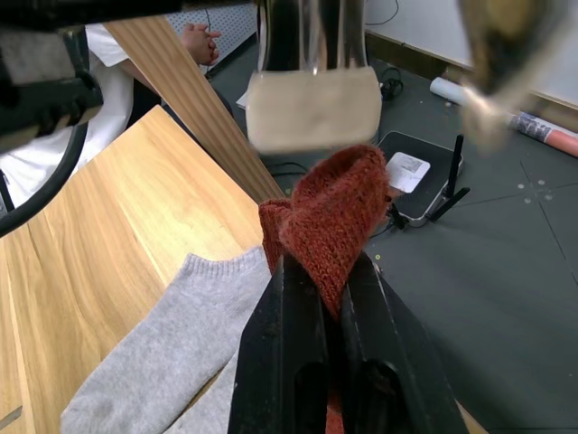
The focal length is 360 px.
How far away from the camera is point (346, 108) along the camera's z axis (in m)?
0.070

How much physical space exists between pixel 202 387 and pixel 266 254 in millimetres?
183

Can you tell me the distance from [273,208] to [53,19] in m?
0.061

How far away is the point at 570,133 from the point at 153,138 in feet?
3.215

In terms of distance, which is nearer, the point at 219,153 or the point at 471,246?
the point at 219,153

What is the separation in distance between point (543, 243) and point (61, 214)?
0.956m

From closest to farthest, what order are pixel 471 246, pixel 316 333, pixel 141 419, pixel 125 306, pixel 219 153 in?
pixel 316 333 < pixel 141 419 < pixel 125 306 < pixel 219 153 < pixel 471 246

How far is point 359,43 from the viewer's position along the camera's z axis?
0.221 ft

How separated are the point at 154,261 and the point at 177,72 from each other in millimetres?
181

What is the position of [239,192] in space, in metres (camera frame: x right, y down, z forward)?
(-0.044, -0.020, 0.317)

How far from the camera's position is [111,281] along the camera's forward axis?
321 mm

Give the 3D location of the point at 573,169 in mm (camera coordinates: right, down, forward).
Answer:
(705, -112, 858)

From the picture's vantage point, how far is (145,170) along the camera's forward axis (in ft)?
1.269

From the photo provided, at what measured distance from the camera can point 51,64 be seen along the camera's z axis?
0.242 feet

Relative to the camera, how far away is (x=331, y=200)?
0.245 feet

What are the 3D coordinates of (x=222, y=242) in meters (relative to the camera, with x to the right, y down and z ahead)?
(-0.055, 0.023, 0.294)

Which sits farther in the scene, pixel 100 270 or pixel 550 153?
pixel 550 153

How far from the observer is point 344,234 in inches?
2.81

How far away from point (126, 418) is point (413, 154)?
93.5 cm

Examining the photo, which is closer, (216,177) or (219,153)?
(216,177)

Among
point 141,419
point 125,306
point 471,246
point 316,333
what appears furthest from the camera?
point 471,246

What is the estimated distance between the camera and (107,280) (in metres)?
0.323

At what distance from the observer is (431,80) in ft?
3.819
